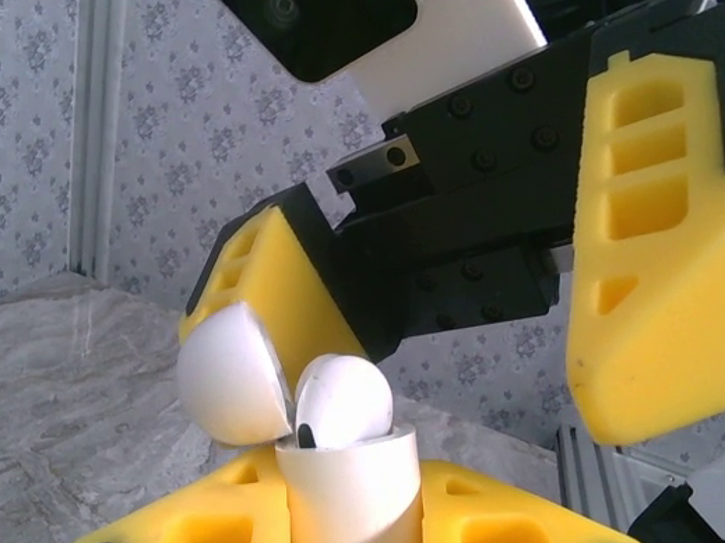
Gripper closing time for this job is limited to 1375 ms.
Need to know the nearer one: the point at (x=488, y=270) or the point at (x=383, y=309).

It's the point at (x=488, y=270).

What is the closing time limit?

1375 ms

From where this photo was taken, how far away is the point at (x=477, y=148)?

It's roughly 14.1 centimeters from the lens.

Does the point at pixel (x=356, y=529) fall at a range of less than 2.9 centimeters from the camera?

nope

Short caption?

Yellow gripper fingers and rounded white objects

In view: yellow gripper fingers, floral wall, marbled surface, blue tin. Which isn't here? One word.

tin

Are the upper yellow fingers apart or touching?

Apart

